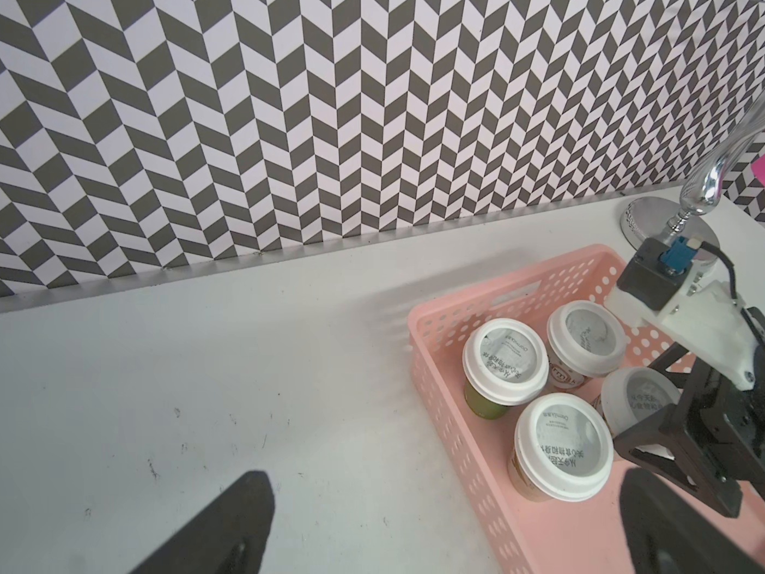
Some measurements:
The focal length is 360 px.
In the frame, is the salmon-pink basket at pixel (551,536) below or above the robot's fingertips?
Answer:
below
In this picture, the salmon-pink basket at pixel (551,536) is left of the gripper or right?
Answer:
right
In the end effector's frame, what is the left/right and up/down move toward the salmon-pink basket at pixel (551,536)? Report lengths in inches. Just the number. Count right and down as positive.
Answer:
[4.0, 9.1]
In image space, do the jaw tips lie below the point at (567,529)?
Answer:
no
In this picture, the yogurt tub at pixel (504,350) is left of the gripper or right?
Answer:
right
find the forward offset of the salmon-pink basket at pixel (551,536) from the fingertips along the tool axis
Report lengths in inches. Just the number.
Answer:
4.4
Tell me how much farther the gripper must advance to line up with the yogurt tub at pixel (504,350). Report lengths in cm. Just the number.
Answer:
19.3
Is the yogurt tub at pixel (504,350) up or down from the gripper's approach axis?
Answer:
down
